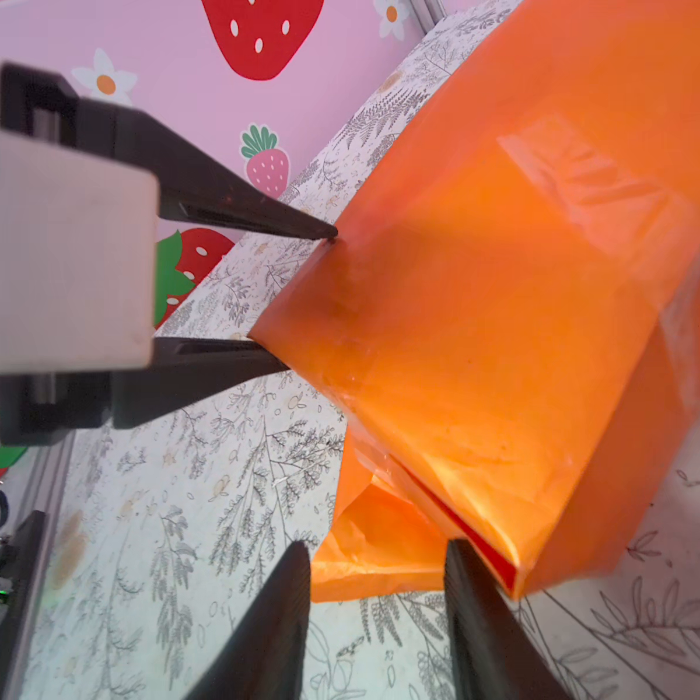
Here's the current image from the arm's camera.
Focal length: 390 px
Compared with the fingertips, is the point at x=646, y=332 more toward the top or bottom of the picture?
Top.
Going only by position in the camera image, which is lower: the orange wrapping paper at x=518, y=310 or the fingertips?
The fingertips.
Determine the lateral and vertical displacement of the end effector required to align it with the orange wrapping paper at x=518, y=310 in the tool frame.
0.034 m to the right and 0.052 m up.
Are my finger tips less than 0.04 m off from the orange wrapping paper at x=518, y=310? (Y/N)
N.
